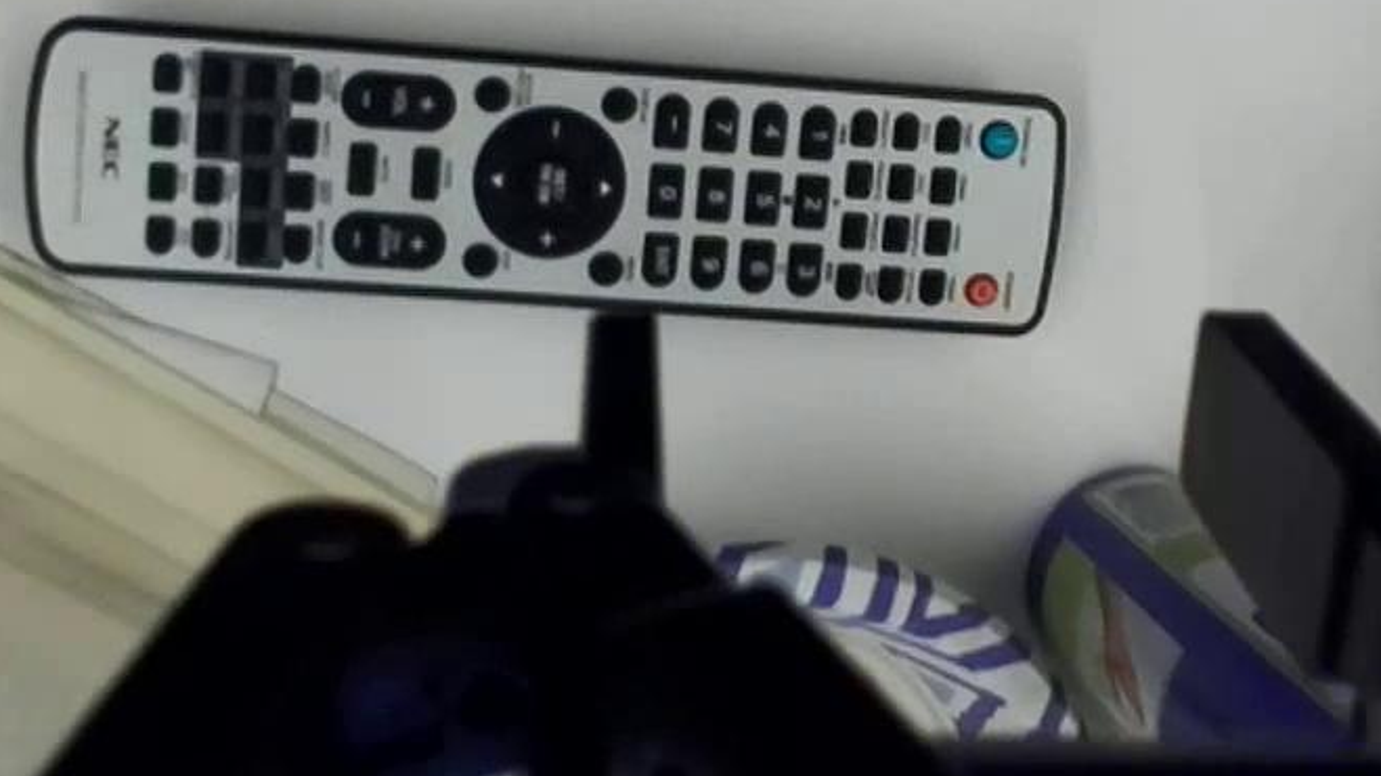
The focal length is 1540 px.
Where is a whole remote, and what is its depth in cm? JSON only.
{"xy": [547, 175], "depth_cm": 30.7}
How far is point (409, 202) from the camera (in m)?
0.30
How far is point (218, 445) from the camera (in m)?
0.32
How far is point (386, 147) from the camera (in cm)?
30.3
